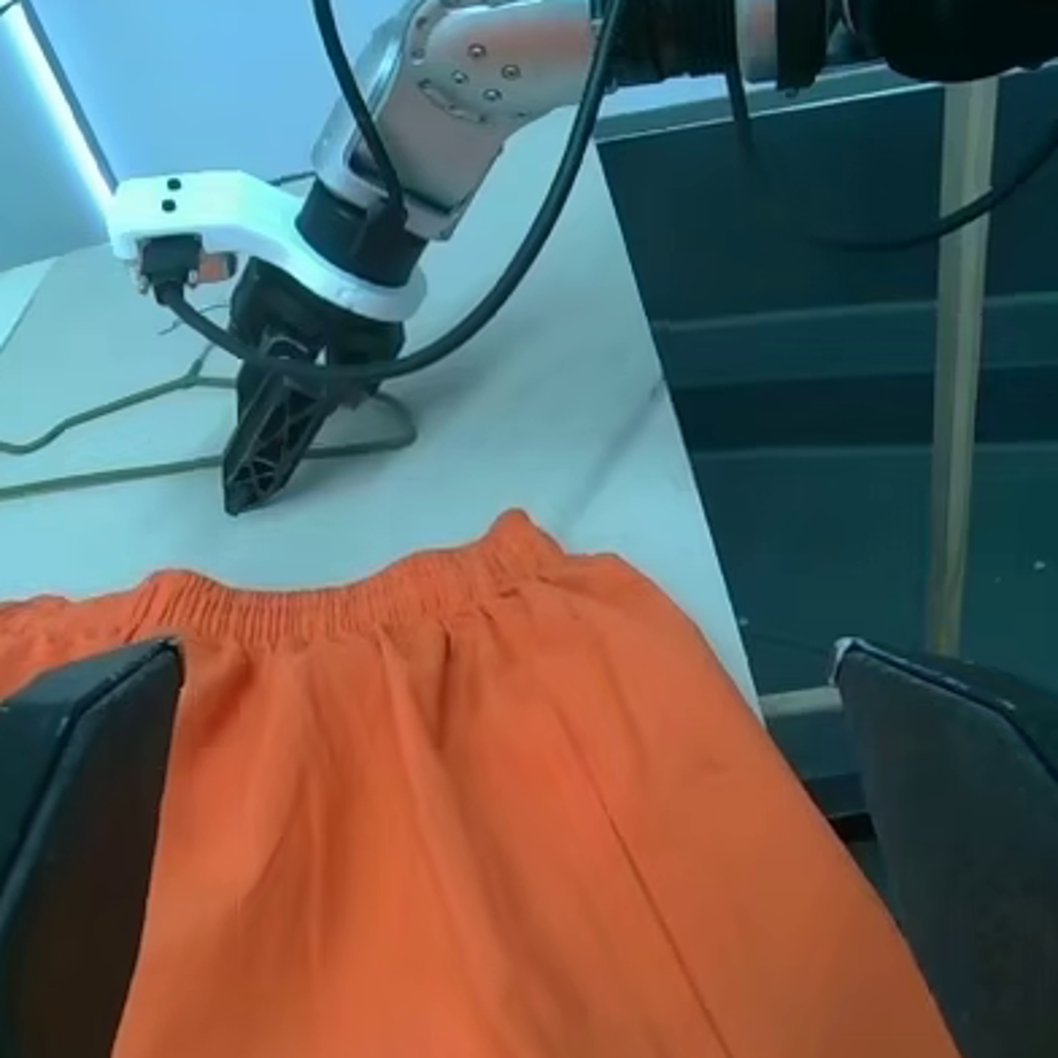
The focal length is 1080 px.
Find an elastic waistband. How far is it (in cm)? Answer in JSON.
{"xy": [430, 584], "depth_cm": 36.3}
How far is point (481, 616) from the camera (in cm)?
34.3
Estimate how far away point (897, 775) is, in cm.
9.5
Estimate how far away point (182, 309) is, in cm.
43.6
